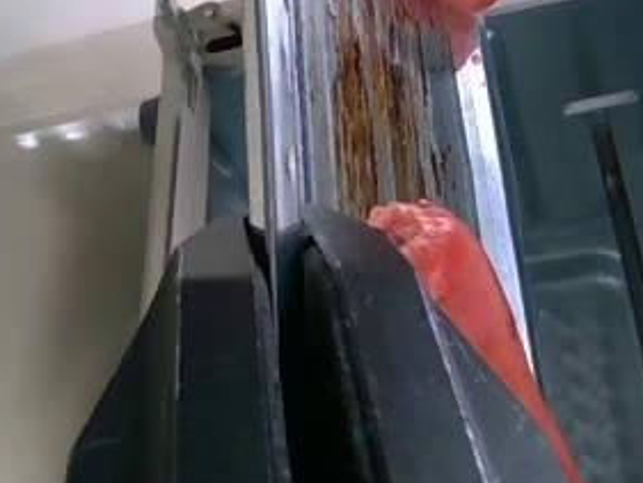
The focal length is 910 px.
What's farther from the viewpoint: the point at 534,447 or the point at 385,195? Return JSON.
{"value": "point at 385,195"}
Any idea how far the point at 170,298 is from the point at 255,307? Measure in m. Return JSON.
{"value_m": 0.007}
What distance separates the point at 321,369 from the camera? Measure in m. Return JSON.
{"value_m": 0.072}
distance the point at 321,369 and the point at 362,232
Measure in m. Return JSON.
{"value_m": 0.018}
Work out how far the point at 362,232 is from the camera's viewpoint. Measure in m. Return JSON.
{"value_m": 0.086}
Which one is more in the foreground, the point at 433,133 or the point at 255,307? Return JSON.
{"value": "point at 255,307"}
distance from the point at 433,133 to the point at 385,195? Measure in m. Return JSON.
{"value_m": 0.036}
